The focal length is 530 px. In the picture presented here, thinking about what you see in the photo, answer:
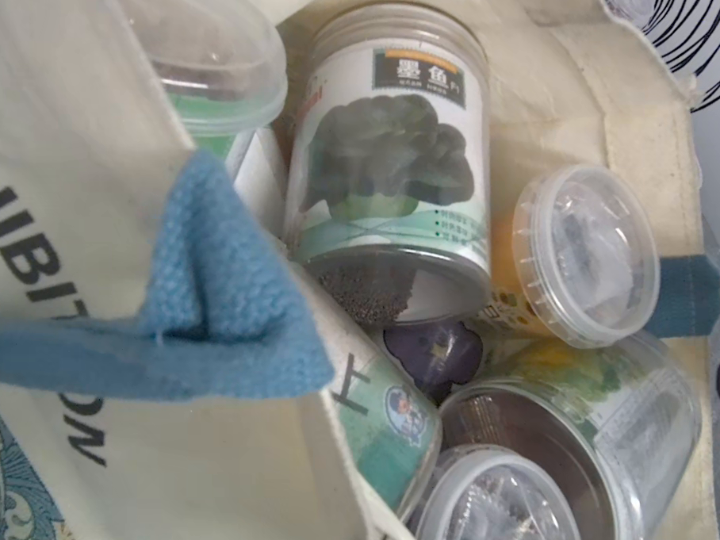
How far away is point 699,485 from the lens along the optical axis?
0.220 meters

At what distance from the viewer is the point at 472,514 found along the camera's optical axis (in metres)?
0.158

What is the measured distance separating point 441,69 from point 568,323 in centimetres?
10.0

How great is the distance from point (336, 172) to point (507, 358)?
100 millimetres

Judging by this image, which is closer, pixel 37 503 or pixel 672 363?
pixel 37 503

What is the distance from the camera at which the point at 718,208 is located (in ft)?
2.024

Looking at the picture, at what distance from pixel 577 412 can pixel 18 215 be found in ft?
0.579

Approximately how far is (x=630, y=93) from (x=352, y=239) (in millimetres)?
137

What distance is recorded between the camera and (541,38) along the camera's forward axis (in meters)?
0.208

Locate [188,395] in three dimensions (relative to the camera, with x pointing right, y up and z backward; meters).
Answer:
(-0.024, -0.017, -0.076)

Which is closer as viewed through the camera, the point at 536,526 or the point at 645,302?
the point at 536,526

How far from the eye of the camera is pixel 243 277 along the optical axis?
0.258 ft

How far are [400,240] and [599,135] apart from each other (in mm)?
115

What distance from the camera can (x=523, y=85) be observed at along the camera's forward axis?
22.4cm

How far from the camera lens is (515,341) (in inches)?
8.61

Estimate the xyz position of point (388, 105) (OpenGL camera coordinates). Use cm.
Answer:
(1.0, 5.5, -19.1)

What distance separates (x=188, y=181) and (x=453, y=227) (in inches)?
4.66

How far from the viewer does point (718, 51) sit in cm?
58.8

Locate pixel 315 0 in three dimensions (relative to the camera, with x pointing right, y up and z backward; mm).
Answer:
(-16, 94, -198)

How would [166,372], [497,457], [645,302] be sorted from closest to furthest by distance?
[166,372] → [497,457] → [645,302]

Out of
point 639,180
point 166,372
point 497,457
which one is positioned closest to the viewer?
point 166,372

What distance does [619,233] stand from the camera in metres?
0.216

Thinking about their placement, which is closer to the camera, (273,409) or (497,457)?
(273,409)
